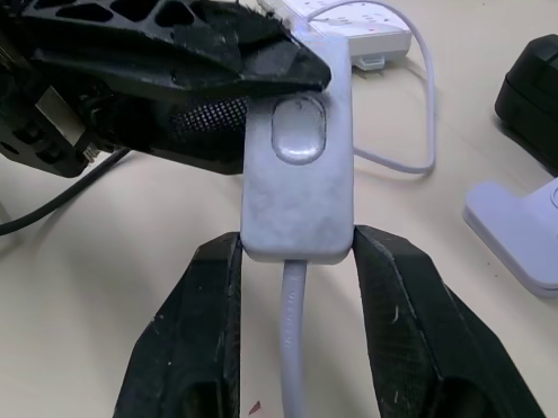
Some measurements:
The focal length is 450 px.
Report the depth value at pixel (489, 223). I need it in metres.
Around 0.248 metres.
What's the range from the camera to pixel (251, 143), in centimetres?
Around 10.1 centimetres.
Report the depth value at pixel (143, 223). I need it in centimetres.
Around 23.5 centimetres.
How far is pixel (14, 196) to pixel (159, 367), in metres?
Around 0.225 metres.
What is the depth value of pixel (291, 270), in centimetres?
Around 9.8 centimetres.
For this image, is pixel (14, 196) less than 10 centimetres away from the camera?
No.
